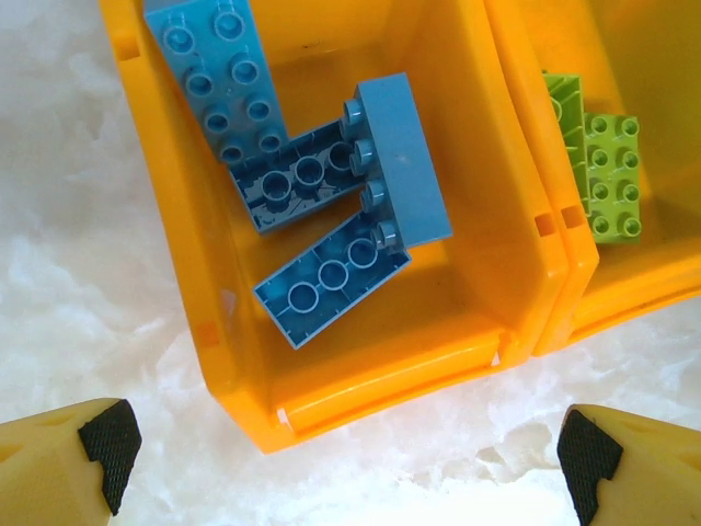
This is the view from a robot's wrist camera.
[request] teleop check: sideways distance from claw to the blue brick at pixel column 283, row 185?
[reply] The lateral move that lines the hand up with the blue brick at pixel column 283, row 185 is 27 millimetres to the left.
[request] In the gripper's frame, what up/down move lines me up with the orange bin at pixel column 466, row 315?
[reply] In the tool frame, the vertical correction needed to align with the orange bin at pixel column 466, row 315 is 35 millimetres down.
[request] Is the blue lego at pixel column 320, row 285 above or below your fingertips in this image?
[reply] The blue lego at pixel column 320, row 285 appears above the fingertips in the image.
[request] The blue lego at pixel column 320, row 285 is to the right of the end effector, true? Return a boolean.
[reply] false
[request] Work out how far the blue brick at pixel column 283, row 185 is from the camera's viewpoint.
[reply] Seen from the camera, the blue brick at pixel column 283, row 185 lies at a depth of 185 millimetres.
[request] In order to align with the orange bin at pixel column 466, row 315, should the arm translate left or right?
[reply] For alignment with the orange bin at pixel column 466, row 315, the direction of travel is right.
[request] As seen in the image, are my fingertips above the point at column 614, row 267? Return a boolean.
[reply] False.
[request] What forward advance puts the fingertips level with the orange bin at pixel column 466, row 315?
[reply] In the pointing direction, the distance still to close between the jaws and the orange bin at pixel column 466, row 315 is 99 millimetres.
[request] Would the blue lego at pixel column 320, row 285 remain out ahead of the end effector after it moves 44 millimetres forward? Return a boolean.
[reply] true
